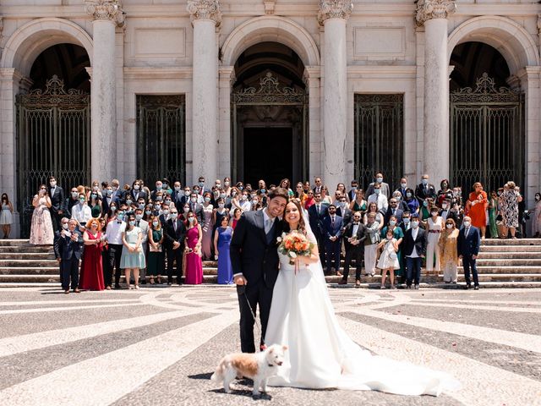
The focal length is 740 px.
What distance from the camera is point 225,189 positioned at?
20000 mm

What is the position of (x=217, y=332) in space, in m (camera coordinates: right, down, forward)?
(-0.70, 1.73, 9.81)

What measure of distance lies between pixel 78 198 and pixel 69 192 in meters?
6.37

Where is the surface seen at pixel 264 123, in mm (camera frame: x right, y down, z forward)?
(-249, -3109, 28984)

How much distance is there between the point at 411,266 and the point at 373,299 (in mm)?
2847

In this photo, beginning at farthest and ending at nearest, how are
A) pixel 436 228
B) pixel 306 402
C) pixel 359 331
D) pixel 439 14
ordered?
pixel 439 14, pixel 436 228, pixel 359 331, pixel 306 402

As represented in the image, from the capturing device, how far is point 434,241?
18.0m

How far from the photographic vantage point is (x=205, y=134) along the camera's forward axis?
75.6ft

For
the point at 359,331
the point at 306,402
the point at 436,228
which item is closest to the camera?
the point at 306,402

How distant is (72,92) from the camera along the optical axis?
24984 millimetres

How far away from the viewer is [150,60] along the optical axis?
24.2m

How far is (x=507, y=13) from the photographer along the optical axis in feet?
79.3

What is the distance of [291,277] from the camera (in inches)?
288

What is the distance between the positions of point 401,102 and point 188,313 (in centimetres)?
1471

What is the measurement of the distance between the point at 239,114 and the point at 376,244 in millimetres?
12717

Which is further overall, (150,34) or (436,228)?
(150,34)

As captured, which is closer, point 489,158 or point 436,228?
point 436,228

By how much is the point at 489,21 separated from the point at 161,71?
35.9ft

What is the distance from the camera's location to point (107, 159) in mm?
23047

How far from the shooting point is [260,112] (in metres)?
29.0

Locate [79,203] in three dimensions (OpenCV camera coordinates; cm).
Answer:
(-498, 1, 1916)

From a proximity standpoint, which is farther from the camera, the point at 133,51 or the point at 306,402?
the point at 133,51

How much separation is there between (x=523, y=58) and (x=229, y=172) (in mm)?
10554
